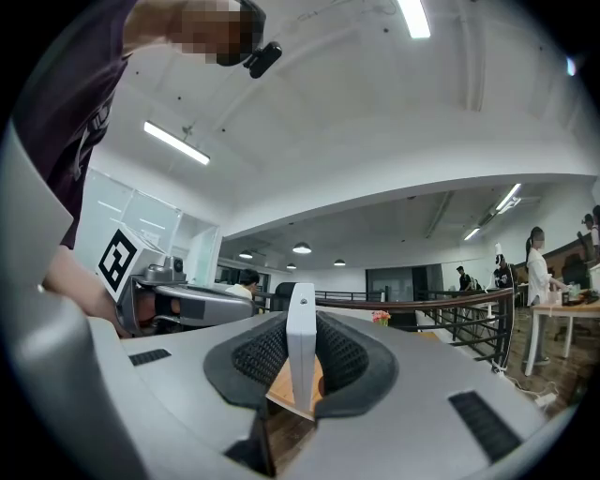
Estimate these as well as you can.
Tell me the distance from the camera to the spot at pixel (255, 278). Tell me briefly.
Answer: 157 cm.
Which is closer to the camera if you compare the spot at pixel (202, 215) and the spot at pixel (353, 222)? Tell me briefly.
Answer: Going with the spot at pixel (202, 215).
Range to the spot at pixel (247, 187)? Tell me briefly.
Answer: Close to 375 cm.
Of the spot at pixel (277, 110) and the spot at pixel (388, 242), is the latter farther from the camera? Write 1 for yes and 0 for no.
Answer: 1
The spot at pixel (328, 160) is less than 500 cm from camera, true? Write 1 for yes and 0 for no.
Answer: 1
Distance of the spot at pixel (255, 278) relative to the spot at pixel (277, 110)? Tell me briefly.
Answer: roughly 295 cm
